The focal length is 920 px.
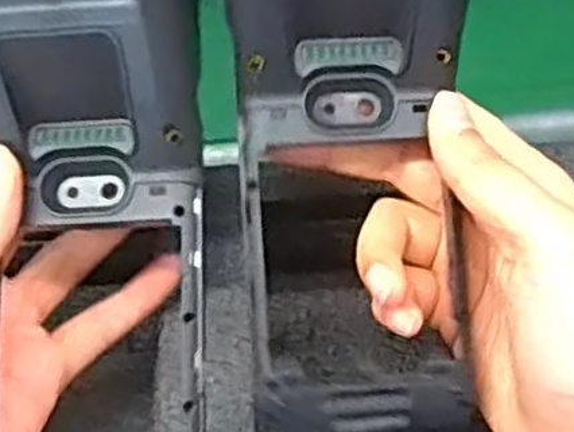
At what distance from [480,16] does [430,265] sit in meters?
0.258

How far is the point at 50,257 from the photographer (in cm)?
33.2

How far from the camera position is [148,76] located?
275 millimetres

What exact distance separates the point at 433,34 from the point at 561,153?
0.109 meters

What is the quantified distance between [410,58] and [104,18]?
9.4 cm

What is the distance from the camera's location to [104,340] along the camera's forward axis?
329mm

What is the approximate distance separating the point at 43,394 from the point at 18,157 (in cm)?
8.4

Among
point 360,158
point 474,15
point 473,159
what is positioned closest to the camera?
point 473,159

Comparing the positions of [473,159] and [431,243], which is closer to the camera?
[473,159]

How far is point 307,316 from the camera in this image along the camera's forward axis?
16.12 inches

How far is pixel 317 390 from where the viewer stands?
0.286 metres

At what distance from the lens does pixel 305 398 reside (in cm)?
28.6

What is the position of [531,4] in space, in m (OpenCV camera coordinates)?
(0.142, -0.123, 0.528)

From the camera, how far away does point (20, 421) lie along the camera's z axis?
0.308 meters

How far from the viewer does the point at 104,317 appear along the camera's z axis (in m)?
0.332

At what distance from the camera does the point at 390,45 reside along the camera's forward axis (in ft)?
0.953

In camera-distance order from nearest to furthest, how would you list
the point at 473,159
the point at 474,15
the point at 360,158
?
the point at 473,159, the point at 360,158, the point at 474,15

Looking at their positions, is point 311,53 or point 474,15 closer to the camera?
point 311,53

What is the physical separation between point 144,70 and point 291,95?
1.85 inches

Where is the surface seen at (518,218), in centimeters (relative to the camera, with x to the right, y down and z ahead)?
(6.7, 0.1, 26.5)

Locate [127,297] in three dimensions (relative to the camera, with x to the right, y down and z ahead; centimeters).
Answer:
(-5.7, 2.9, 33.2)

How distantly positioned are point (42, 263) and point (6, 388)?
0.149 ft

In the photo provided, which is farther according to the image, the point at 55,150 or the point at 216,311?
the point at 216,311
